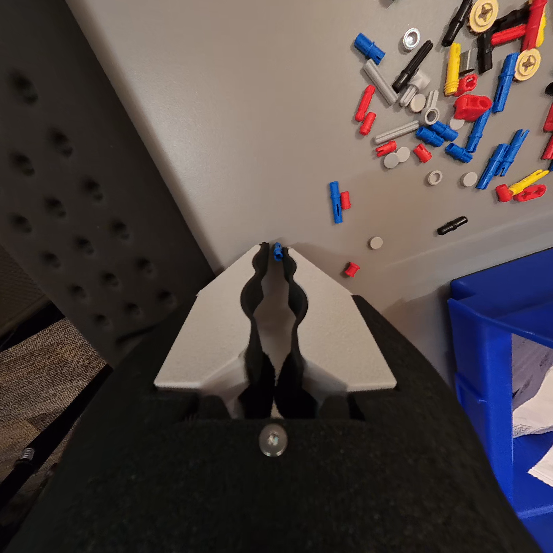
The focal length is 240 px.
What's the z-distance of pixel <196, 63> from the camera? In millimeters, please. Roughly 118 millimeters
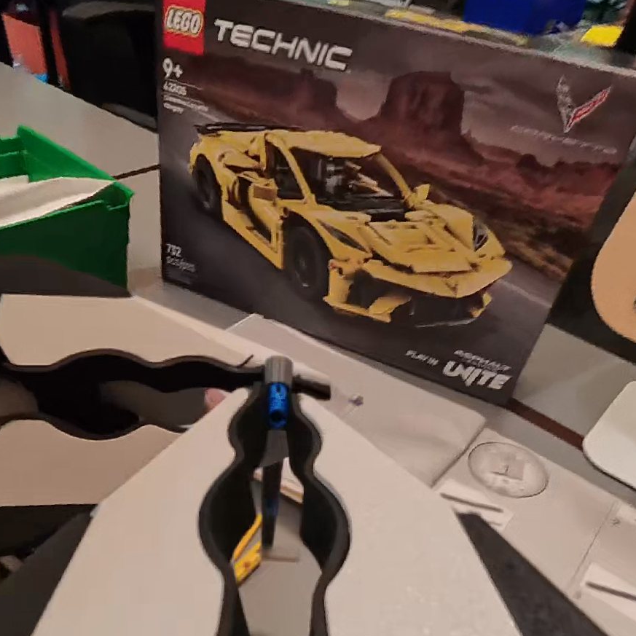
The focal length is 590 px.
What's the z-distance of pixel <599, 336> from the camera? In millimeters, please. Roughly 866 millimeters
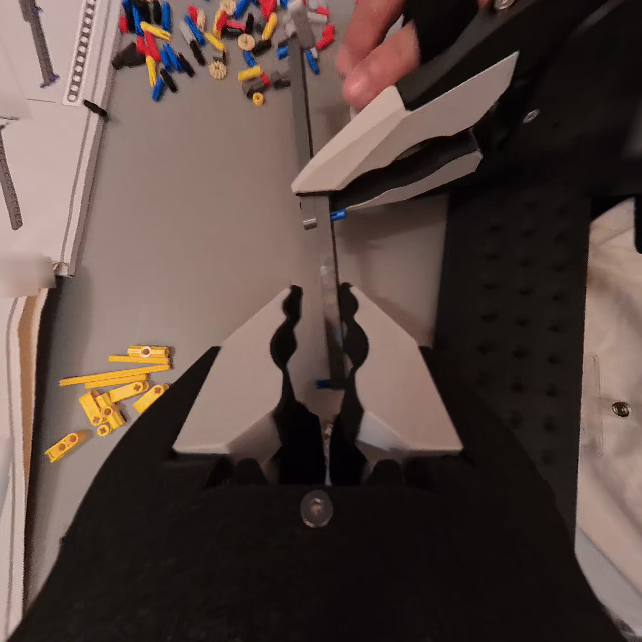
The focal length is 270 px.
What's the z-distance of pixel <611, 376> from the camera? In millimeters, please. Roughly 193 millimeters
